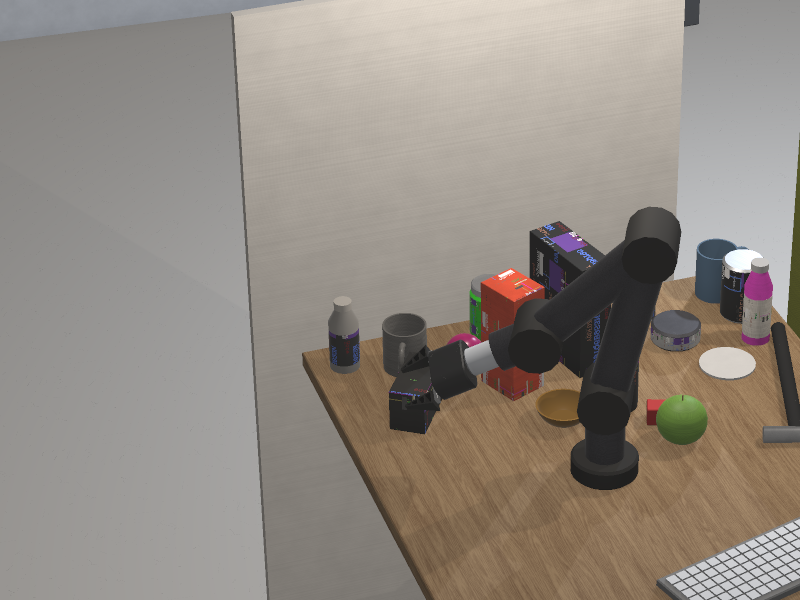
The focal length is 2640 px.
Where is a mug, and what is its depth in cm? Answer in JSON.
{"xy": [402, 339], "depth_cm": 438.4}
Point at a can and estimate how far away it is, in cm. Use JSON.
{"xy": [675, 330], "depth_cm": 446.7}
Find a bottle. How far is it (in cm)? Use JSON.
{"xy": [757, 304], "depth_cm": 444.2}
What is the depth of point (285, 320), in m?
4.84
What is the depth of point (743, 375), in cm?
440.4
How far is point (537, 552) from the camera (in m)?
4.02
